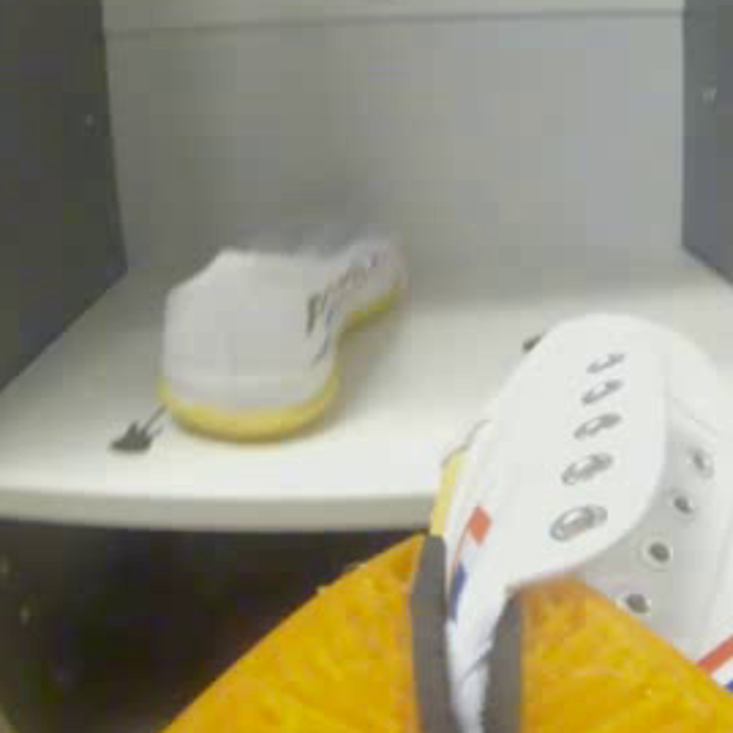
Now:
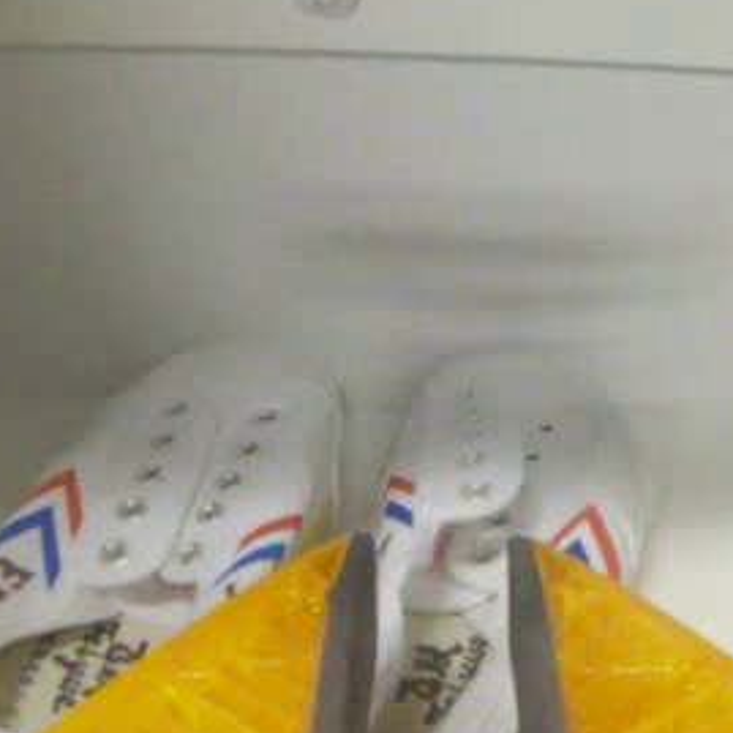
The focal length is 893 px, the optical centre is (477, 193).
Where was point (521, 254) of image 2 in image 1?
[510, 139]
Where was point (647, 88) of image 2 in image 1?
[575, 27]
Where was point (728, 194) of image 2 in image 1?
[639, 92]
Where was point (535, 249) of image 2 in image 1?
[518, 134]
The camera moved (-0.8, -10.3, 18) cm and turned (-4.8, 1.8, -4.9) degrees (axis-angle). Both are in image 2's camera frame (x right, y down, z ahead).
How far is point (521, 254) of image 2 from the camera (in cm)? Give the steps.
Same point in image 1: (510, 139)
Lens distortion: too large to triangulate
Depth by eye ≈ 32.4 cm
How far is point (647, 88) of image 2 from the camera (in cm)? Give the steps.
Same point in image 1: (575, 27)
Lens distortion: too large to triangulate
Depth by eye ≈ 30.7 cm
